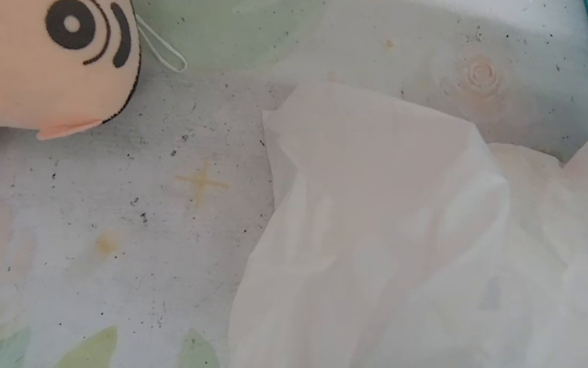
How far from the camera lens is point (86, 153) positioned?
30.4cm

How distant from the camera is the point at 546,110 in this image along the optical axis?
0.402 metres

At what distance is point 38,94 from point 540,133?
1.214 ft

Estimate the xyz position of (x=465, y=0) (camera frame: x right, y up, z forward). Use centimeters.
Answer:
(15.4, 15.4, 39.9)

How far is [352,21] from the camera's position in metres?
0.368

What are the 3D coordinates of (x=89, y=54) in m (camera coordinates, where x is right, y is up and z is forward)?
(-0.097, 0.060, 0.245)

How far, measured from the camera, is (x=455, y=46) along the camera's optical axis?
1.274 ft

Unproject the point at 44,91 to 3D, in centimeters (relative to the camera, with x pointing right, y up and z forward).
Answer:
(-11.6, 4.3, 24.2)

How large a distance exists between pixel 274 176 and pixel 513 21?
269mm

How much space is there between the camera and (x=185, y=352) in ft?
0.984

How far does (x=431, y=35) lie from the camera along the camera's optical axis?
0.385 metres

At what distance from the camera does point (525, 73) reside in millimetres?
403

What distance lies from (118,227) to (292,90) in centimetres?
14.0

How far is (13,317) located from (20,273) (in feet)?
0.069

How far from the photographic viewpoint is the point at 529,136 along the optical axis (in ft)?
1.287

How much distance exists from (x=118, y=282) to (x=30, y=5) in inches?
5.75

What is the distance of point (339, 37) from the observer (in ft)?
1.192
